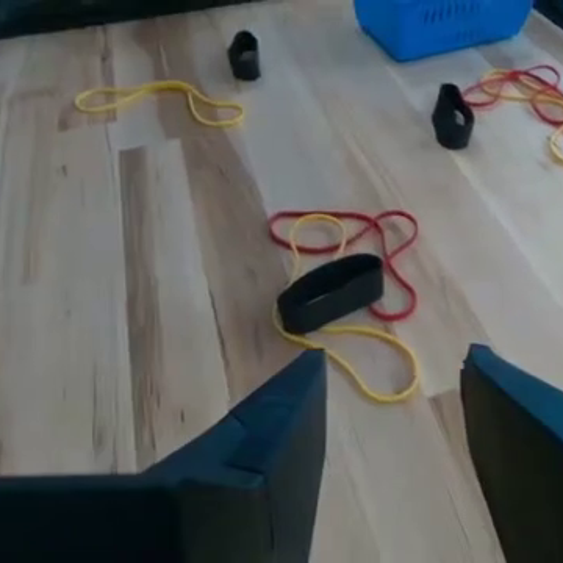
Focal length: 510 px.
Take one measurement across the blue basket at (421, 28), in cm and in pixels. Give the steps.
True size ≈ 13.9 cm
Edge pixels: (365, 30), (519, 30)
Apparent size = 519 - 365 = 154 px
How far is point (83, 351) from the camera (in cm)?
25.6
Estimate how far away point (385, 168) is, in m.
0.347
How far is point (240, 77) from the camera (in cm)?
42.3
